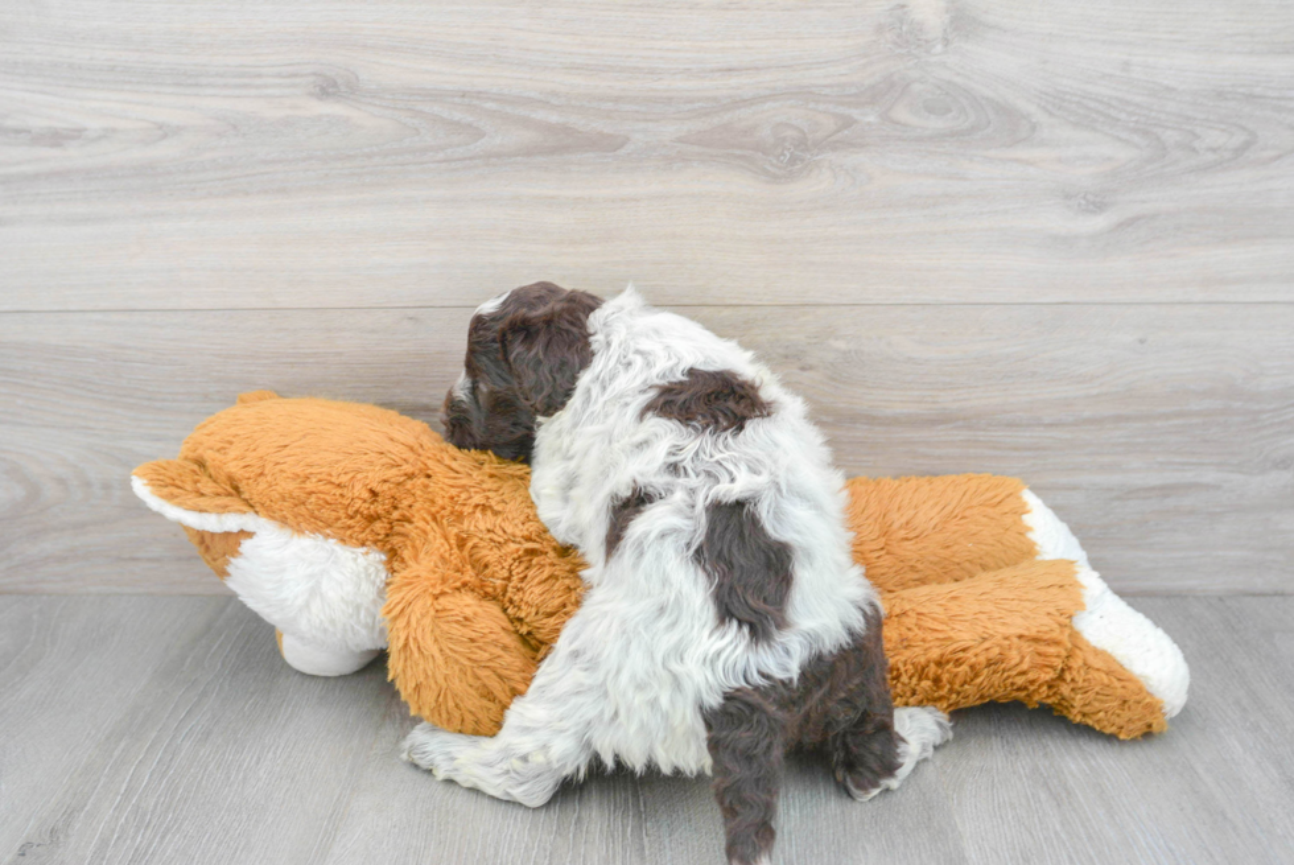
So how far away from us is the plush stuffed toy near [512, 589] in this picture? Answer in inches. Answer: 26.5in
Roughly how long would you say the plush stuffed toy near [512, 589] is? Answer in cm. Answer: 62.0cm
